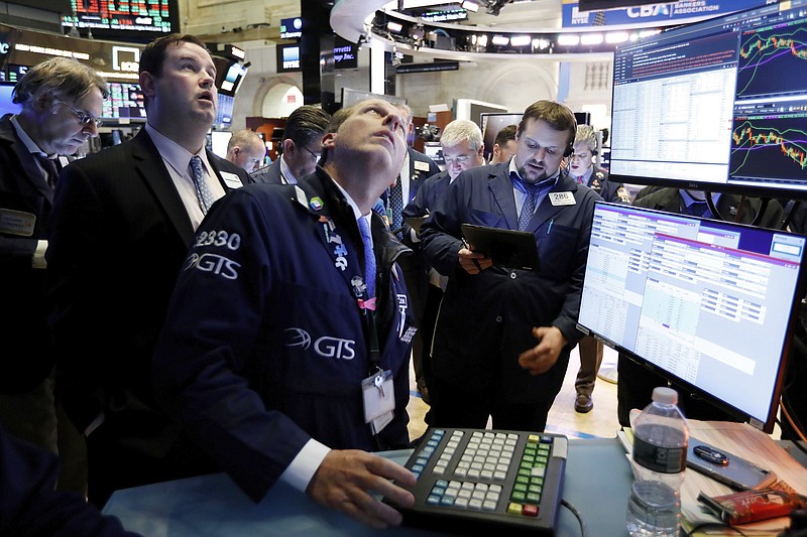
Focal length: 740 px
Between the black tablet at (503, 246) and the man wearing glasses in background at (297, 147), the object deeper in the scene is the man wearing glasses in background.
The straight-line distance between the keyboard with colored keys at (487, 481) and the man with short hair in suit at (132, 268) is 0.81 m.
In camera coordinates, the mobile phone on desk at (727, 466) has a depth of 1.13 m.
